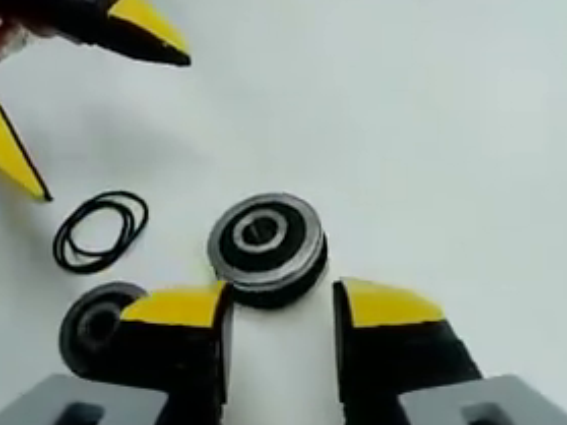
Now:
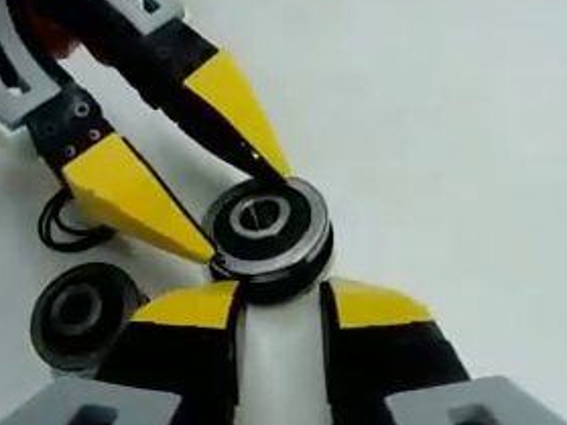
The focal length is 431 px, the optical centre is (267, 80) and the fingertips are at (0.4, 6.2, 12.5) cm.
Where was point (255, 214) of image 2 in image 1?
[255, 230]
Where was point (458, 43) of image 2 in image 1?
[437, 53]
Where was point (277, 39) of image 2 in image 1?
[262, 55]
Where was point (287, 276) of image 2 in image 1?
[287, 285]
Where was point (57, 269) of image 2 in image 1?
[78, 290]
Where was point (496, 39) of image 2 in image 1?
[475, 47]
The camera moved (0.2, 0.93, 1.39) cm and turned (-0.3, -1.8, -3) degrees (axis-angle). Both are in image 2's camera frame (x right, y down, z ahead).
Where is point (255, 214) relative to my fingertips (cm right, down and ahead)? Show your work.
Same point in image 1: (255, 230)
Lens distortion: too large to triangulate
Estimated depth ≈ 13.0 cm
Right of the camera ≈ -0.4 cm
Down from the camera ≈ 4.2 cm
Offset = (right, down, depth) − fingertips = (-0.4, 4.2, 13.0) − (0.4, 6.2, 12.5) = (-0.8, -2.0, 0.5) cm
Would closing now pinch that exact spot? no
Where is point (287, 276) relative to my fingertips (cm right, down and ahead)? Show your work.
Same point in image 1: (287, 285)
Lens distortion: too large to triangulate
Estimated depth ≈ 11.6 cm
Right of the camera ≈ 0.6 cm
Down from the camera ≈ 5.7 cm
Offset = (right, down, depth) − fingertips = (0.6, 5.7, 11.6) − (0.4, 6.2, 12.5) = (0.2, -0.5, -0.9) cm
Would closing now pinch that exact spot? yes
